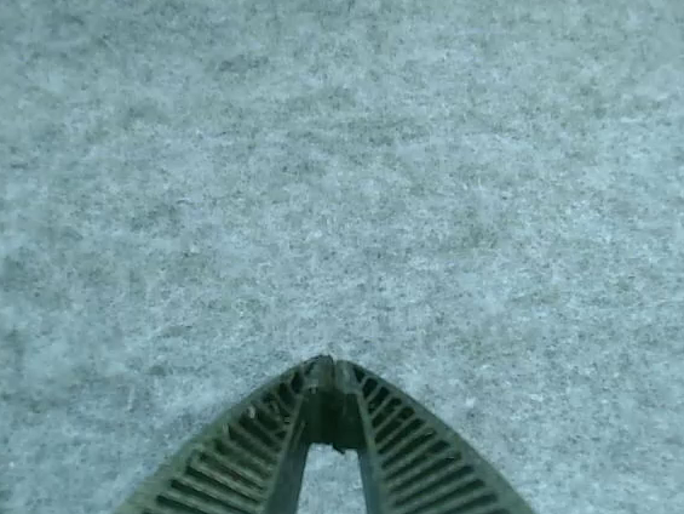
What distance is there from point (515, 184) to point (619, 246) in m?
0.04

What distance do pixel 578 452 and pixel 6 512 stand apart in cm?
15.2

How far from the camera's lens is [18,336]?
0.16 m

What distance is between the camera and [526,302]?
0.16 meters

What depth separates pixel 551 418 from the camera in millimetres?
152

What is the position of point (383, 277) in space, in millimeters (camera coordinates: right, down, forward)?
(13, 6, 168)

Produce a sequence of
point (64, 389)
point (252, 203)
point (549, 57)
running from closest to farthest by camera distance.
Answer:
point (64, 389), point (252, 203), point (549, 57)

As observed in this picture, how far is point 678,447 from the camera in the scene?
0.15m

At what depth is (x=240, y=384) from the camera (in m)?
0.15

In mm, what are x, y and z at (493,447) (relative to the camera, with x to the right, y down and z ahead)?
(42, 53, 150)

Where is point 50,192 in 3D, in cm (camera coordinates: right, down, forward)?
(-9.1, -2.0, 17.8)

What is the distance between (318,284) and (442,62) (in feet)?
0.32

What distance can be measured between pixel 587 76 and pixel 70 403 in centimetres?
20.1

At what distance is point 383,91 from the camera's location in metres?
0.19

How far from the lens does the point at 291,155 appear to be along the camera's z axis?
184mm

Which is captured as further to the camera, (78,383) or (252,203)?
(252,203)

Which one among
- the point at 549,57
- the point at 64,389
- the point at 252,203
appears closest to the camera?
the point at 64,389

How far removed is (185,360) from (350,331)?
0.05 meters

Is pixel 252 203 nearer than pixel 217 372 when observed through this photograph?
No

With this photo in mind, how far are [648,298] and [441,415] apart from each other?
0.245ft

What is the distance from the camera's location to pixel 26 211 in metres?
0.17

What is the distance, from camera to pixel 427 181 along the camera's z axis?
0.593 feet

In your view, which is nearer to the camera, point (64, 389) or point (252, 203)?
point (64, 389)
